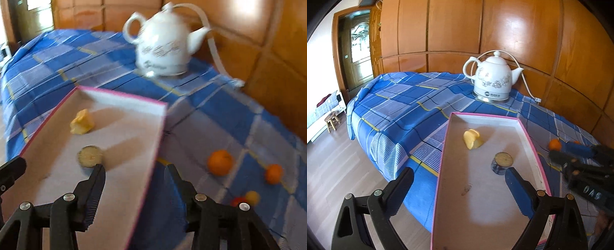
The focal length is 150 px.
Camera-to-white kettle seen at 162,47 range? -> roughly 33.1 centimetres
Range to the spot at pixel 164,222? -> roughly 15.8 centimetres
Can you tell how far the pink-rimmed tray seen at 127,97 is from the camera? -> roughly 27.8 centimetres
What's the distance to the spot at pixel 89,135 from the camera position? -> roughly 23.8 centimetres
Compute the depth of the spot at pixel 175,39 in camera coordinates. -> roughly 32.0 centimetres
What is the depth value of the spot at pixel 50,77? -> roughly 33.2 centimetres
